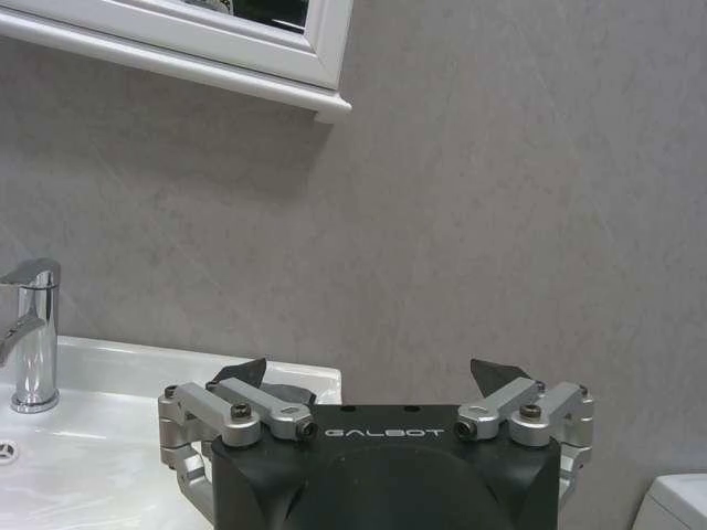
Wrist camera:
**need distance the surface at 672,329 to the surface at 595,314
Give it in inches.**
6.2 inches

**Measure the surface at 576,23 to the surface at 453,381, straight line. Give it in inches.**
22.5 inches

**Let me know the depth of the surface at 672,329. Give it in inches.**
29.1 inches

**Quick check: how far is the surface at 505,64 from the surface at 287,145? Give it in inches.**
12.9 inches

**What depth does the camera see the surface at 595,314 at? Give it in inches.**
27.9 inches

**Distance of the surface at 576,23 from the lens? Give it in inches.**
23.8 inches

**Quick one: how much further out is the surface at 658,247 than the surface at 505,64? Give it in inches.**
3.9 inches

